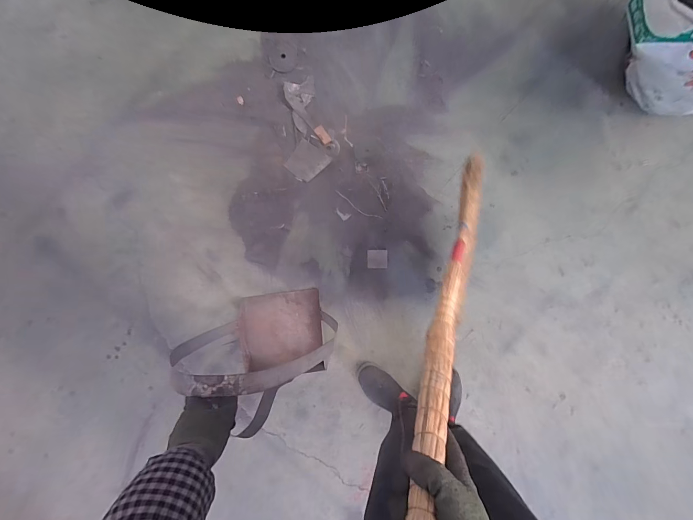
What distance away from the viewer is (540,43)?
102.6 centimetres

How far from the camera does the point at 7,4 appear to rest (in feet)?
3.35

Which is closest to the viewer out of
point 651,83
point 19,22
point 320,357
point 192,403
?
point 192,403

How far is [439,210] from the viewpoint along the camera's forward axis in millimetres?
996

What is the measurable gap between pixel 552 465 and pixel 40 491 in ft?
5.74

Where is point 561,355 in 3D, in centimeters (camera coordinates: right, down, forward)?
(69.8, 30.9, 99.2)

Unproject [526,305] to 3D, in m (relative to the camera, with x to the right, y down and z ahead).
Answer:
(0.592, 0.151, 1.005)

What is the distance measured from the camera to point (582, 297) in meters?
1.00

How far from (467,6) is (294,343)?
4.014ft

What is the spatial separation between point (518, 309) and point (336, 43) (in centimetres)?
105.6

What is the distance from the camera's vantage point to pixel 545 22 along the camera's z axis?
101.1 cm

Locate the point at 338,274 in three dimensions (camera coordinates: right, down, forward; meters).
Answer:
(-0.027, 0.048, 1.012)

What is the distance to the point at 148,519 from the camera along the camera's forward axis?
28.2cm

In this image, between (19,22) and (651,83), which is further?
(19,22)

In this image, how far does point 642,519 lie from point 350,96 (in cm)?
168.5

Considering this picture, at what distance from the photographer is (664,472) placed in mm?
1017

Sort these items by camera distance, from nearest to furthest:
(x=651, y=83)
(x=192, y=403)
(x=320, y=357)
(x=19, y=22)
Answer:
(x=192, y=403)
(x=320, y=357)
(x=651, y=83)
(x=19, y=22)

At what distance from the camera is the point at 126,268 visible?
3.271 ft

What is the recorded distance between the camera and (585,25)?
98.6 centimetres

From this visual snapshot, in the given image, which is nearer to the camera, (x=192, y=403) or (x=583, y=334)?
(x=192, y=403)

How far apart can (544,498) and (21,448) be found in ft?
5.68

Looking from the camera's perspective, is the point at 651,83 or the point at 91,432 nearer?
the point at 651,83

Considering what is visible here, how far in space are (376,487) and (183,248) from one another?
870 mm
